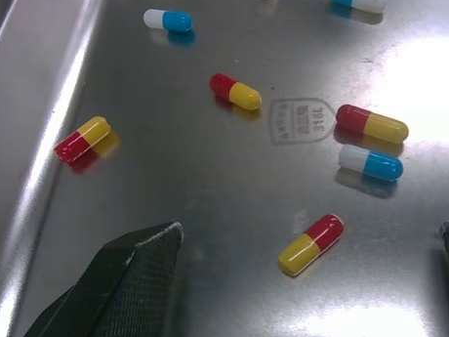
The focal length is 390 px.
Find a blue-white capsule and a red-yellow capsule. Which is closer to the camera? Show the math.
Blue-white capsule: at (175, 21), depth ≈ 14.7 cm
Red-yellow capsule: at (324, 232), depth ≈ 10.4 cm
Compare the depths: 10.4 < 14.7
Answer: red-yellow capsule
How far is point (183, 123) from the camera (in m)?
0.13
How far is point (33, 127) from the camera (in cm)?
12.7
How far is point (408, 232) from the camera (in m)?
0.10
